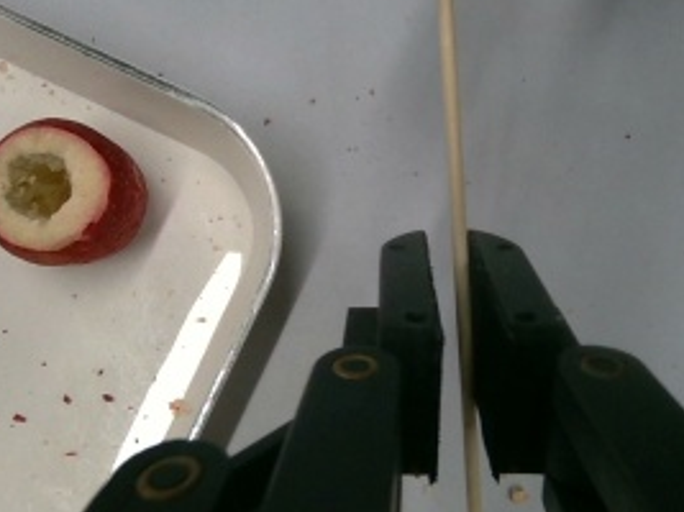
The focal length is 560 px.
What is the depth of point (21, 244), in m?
0.108
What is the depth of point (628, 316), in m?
0.134
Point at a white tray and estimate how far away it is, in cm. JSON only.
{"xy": [37, 367], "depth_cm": 12.5}
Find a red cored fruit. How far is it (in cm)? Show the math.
Pixel: (60, 185)
Edge pixels: (7, 250), (113, 143)
Size in the image = √((113 − 7)² + (250 − 143)²) = 151 px
True size ≈ 2.9 cm
Distance from the camera = focal length × true size / size in the image = 560 × 2.9 / 151 = 10.8 cm
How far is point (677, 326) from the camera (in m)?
0.134
